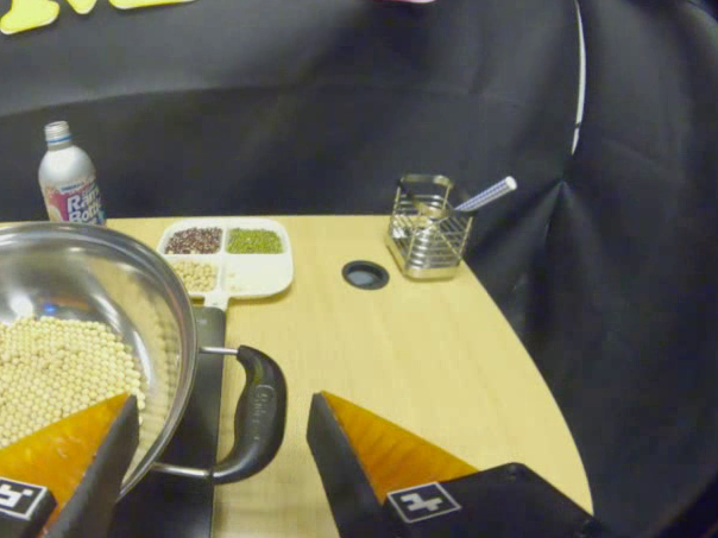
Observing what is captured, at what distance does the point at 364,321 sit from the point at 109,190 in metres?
0.52

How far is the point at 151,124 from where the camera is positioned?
50.9 cm

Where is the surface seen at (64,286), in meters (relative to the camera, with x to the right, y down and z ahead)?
(-0.212, 0.018, 0.222)

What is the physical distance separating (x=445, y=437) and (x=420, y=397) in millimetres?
47

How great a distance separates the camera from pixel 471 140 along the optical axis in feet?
2.16

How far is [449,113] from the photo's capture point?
0.62m

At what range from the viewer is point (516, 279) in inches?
35.04

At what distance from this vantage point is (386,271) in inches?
17.81

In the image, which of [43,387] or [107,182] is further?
[107,182]

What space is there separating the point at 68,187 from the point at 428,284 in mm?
411

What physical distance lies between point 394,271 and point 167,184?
1.375ft

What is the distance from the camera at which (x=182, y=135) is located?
0.54 m

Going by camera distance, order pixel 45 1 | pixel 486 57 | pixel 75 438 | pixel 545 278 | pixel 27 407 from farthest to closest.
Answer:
pixel 545 278 → pixel 486 57 → pixel 45 1 → pixel 27 407 → pixel 75 438

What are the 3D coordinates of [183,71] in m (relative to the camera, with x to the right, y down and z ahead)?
(-0.244, -0.350, 0.475)

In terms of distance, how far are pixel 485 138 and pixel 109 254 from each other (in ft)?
2.17

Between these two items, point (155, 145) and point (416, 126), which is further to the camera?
point (416, 126)

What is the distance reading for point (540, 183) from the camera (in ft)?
2.41

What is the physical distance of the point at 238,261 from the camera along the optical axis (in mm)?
414

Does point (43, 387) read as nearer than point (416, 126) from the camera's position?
Yes

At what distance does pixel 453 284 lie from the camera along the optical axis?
0.45m

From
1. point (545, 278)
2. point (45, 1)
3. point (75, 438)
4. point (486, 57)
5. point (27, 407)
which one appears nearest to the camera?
point (75, 438)

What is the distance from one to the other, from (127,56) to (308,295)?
0.49 meters

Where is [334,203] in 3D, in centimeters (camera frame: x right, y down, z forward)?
(-4.1, -13.2, 68.4)
